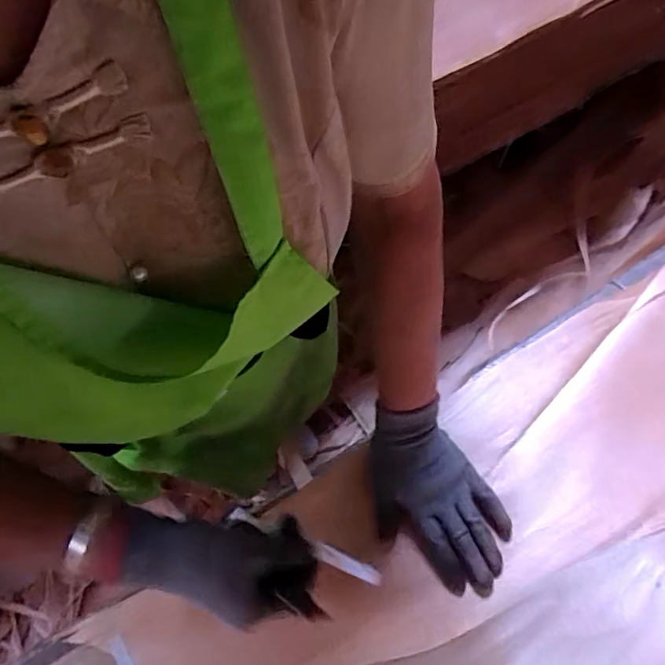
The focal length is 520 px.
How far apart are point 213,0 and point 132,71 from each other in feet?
0.145

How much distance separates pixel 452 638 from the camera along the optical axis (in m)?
0.461

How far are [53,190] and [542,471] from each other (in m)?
0.500

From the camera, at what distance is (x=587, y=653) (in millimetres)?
461

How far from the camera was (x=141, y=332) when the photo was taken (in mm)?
279

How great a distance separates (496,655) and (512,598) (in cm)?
5.0

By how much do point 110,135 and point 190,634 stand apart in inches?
17.22

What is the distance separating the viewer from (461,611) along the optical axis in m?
0.471

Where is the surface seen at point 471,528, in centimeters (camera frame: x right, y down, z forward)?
(13.2, 18.6, 49.2)

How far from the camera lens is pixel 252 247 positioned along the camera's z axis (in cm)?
27.0

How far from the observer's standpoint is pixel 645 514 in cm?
50.4

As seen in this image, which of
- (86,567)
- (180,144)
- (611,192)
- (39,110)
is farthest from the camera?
(611,192)

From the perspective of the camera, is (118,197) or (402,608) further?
(402,608)

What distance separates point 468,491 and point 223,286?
1.099ft

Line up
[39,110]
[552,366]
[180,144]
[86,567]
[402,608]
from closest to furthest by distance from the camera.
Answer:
[39,110], [180,144], [86,567], [402,608], [552,366]

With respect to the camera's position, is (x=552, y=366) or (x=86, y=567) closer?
(x=86, y=567)

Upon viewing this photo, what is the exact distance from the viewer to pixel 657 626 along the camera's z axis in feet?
1.546

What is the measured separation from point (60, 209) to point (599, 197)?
1.710 metres

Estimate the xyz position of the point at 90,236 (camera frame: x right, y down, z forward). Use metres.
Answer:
(-0.114, -0.045, 0.243)

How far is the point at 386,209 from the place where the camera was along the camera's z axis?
0.406 meters

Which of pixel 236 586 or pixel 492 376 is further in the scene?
pixel 492 376

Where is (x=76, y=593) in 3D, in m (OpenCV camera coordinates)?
(-0.563, 0.575, 1.139)

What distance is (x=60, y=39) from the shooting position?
178 mm
